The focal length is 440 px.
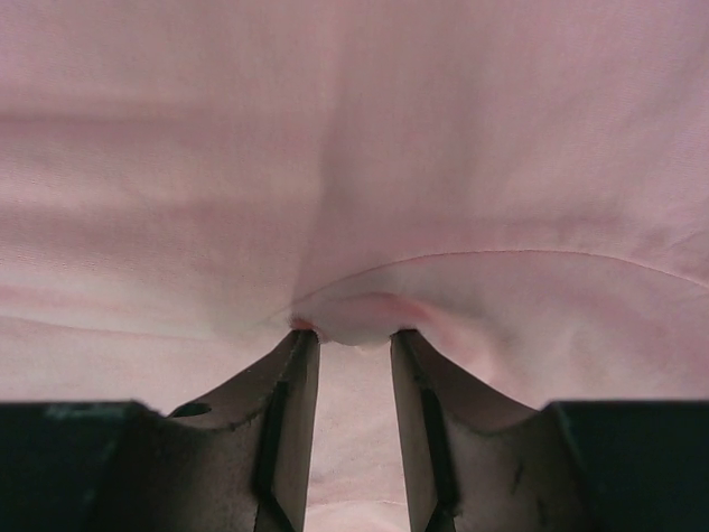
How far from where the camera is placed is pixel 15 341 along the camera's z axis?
0.149m

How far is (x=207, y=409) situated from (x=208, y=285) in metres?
0.068

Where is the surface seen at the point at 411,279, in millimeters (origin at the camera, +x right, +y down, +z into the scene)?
(18, 4, 136)

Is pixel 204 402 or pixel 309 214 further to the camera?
pixel 309 214

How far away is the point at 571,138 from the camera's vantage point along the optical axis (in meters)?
0.115

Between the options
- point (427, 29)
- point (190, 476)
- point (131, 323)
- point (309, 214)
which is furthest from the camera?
point (131, 323)

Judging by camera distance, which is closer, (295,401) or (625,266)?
(295,401)

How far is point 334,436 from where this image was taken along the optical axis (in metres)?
0.179

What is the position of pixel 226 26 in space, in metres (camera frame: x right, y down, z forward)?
(-0.030, -0.056, 0.102)

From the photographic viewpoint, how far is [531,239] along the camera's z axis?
13.0 centimetres

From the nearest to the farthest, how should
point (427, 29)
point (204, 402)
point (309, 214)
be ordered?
point (204, 402) → point (427, 29) → point (309, 214)

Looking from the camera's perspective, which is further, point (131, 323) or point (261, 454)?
point (131, 323)

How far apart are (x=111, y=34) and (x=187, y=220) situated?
1.91 inches

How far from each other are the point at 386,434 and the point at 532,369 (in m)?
0.063

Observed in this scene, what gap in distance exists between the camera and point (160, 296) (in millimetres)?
143

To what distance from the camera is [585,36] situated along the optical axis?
102 mm

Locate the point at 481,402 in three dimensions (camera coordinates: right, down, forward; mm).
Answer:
(22, 24, 77)

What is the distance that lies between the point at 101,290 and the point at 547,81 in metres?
0.144

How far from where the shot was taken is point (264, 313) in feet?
0.467

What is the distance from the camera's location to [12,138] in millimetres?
116

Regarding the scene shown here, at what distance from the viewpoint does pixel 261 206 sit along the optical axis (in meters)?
0.126

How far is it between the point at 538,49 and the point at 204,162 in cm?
8.9

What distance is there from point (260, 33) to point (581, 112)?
0.082 m
